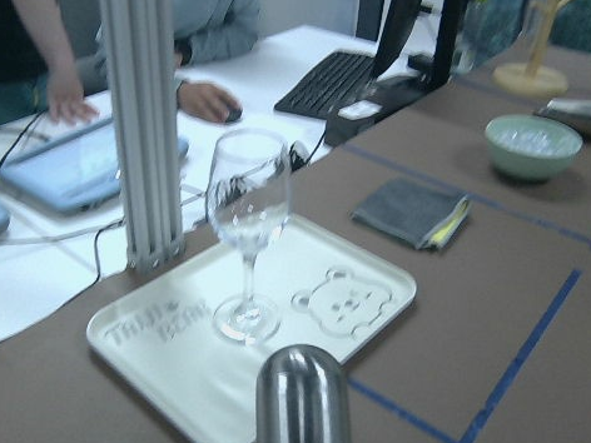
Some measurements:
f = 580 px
I need to know: is the surface at (152, 167) nearer the camera than the surface at (1, 436) is? Yes or no? No
Calculate the distance from the surface at (328, 245) to the surface at (373, 204). Best guess: 4.3 inches.
If I'm looking through this camera, how far away is the surface at (373, 204)? Maybe 31.3 inches.
